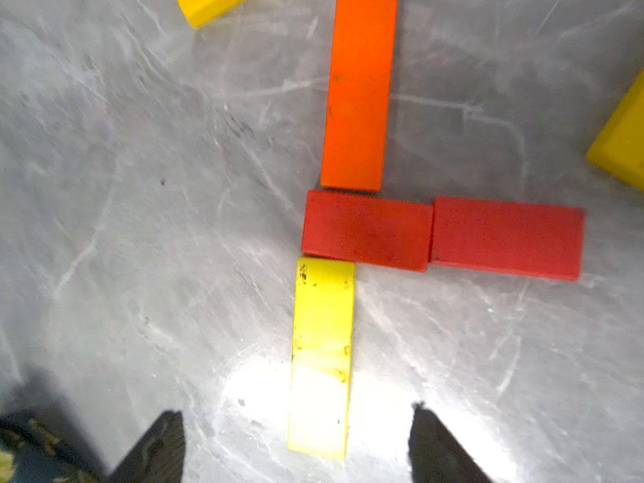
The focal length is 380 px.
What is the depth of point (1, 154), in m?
0.24
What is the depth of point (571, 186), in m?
0.17
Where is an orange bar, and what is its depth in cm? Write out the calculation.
Position in the image: (364, 42)
Edge pixels: (329, 85), (389, 90)
Size in pixels = √((389 − 329)² + (90 − 85)²) = 60 px
Real size ≈ 2.8 cm
Depth = focal length × real size / size in pixels = 380 × 2.8 / 60 = 17.7 cm
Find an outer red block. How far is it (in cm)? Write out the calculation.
Position in the image: (360, 229)
Edge pixels: (304, 221), (429, 239)
Size in pixels = √((429 − 304)² + (239 − 221)²) = 126 px
Real size ≈ 5.8 cm
Depth = focal length × real size / size in pixels = 380 × 5.8 / 126 = 17.5 cm
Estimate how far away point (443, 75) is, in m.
0.18
